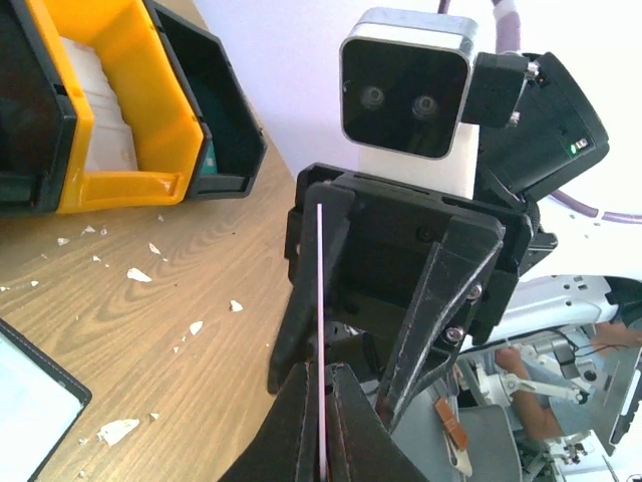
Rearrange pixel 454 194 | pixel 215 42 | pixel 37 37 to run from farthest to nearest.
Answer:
1. pixel 215 42
2. pixel 37 37
3. pixel 454 194

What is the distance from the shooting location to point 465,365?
1.38 metres

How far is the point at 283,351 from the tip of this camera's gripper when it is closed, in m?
0.02

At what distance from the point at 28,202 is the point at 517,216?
0.26 metres

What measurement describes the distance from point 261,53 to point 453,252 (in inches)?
25.77

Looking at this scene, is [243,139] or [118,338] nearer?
[118,338]

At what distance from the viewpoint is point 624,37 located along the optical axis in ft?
1.80

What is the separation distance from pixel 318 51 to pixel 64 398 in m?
0.61

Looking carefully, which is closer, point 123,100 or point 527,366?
point 123,100

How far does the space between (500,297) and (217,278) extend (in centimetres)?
30.8

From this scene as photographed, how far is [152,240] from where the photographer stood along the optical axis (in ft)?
1.16

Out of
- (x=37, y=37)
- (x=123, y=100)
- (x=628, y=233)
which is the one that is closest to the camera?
(x=37, y=37)

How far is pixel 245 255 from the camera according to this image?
1.558 ft

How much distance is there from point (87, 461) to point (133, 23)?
0.34 meters

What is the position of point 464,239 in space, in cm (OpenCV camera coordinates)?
(5.1, -0.2, 13.8)

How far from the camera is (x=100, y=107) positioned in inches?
13.00

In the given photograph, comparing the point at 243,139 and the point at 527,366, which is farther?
the point at 527,366

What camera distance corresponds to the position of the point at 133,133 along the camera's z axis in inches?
14.01

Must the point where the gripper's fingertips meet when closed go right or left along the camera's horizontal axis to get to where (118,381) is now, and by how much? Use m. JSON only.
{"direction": "left", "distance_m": 0.142}

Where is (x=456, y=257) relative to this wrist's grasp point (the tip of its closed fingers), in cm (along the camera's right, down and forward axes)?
(4.6, -3.0, 3.8)

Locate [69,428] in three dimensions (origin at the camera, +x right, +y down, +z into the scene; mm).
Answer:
(-148, 108, 230)

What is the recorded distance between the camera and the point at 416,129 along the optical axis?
0.14 metres

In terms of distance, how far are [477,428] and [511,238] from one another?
1.00 metres

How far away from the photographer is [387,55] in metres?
0.12

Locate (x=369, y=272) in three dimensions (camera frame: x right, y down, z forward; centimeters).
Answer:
(2.2, 1.2, 17.3)

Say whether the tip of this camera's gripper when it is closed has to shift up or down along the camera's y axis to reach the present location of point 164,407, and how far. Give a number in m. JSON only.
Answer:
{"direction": "down", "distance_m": 0.089}

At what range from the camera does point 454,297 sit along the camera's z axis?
0.12 metres
